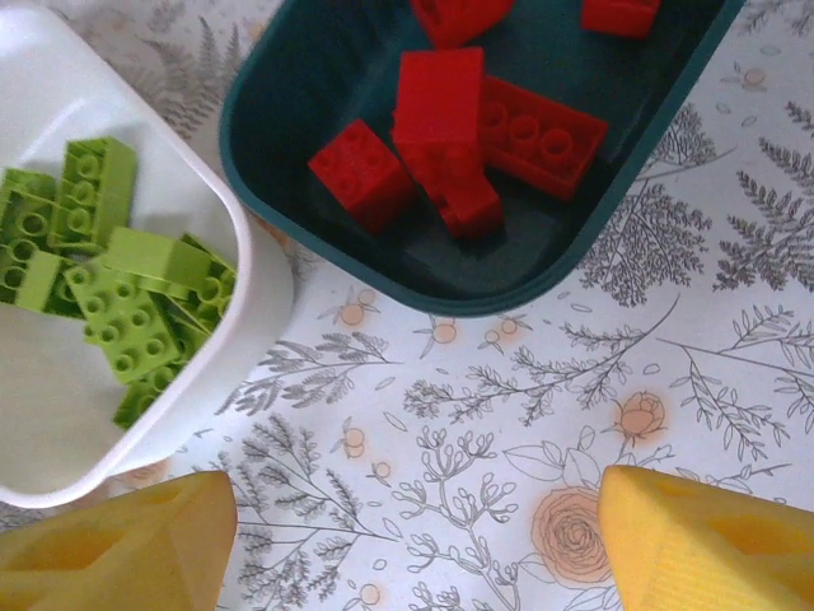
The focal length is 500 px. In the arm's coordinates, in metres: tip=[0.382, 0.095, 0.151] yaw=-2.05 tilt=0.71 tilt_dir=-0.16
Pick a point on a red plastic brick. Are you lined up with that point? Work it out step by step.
Red plastic brick: at (541, 140)
Going straight down, the gripper lands at: (492, 451)
Offset right in the image ≈ 0.031 m
Offset up in the image ≈ 0.132 m
Image right, in the arm's axes = (cos(yaw), sin(yaw)) = (cos(-2.05), sin(-2.05)) = (-0.461, -0.887)
Image up, in the arm's axes = (-sin(yaw), cos(yaw)) = (0.887, -0.461)
Move = offset right · image right + offset up · image up = 0.031 · (-0.461, -0.887) + 0.132 · (0.887, -0.461) = (0.103, -0.088) m
Target = tip + move = (0.382, 0.095) + (0.103, -0.088) = (0.485, 0.007) m
Distance to move = √(0.103² + (-0.088)²) = 0.135 m
Lined up (within 0.02 m)? 0.135 ≥ 0.02, so no
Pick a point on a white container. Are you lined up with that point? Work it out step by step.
White container: at (60, 94)
Going straight down, the gripper lands at: (492, 451)
Offset right in the image ≈ -0.249 m
Offset up in the image ≈ 0.212 m
Image right, in the arm's axes = (cos(yaw), sin(yaw)) = (cos(-2.05), sin(-2.05)) = (-0.461, -0.887)
Image up, in the arm's axes = (-sin(yaw), cos(yaw)) = (0.887, -0.461)
Move = offset right · image right + offset up · image up = -0.249 · (-0.461, -0.887) + 0.212 · (0.887, -0.461) = (0.303, 0.123) m
Target = tip + move = (0.382, 0.095) + (0.303, 0.123) = (0.685, 0.218) m
Distance to move = √(0.303² + 0.123²) = 0.327 m
Lined up (within 0.02 m)? 0.327 ≥ 0.02, so no
